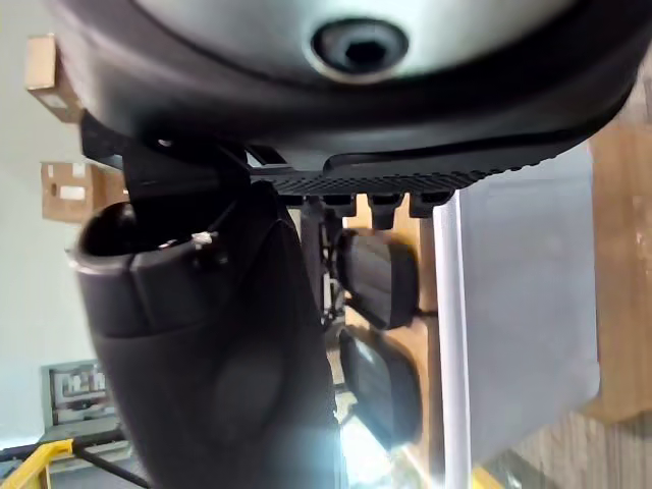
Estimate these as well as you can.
Query: What's the camera depth reading for the spot at x=112, y=71? [cm] Reply in plain English.
Result: It's 4.5 cm away.
Query: depth from camera for the spot at x=208, y=424
[cm] Reply in plain English.
Result: 5.4 cm.
Query: With the spot at x=194, y=89 as zero, what's the depth of the spot at x=300, y=378? [cm] Reply in plain English.
Result: Estimated 2.1 cm.
Query: How far off is the spot at x=126, y=351 from whoever took this picture? [cm] Reply in plain English.
Result: The spot at x=126, y=351 sits about 4.7 cm away.
Query: Estimate depth: the spot at x=283, y=269. [cm] Reply in plain English.
Result: About 6.5 cm from the camera.
Query: Please report the distance between the lens and the spot at x=532, y=142. [cm] Reply in plain English.
Result: 6.0 cm.
